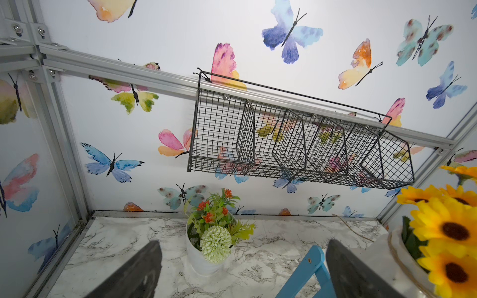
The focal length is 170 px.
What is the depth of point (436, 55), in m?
0.46
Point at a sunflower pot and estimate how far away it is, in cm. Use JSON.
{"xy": [386, 257], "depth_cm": 18.3}
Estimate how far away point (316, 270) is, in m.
0.22
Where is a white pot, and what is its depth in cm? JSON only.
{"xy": [204, 268], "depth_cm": 39.3}
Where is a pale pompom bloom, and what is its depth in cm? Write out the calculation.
Pixel: (216, 241)
Opposite edges: (200, 244), (231, 244)
Apparent size = 231 − 200 = 31 px
Physical size ≈ 6.2 cm
Distance = focal length × physical size ÷ apparent size = 170 × 6.2 ÷ 31 = 34.0 cm
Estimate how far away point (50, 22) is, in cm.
29.4
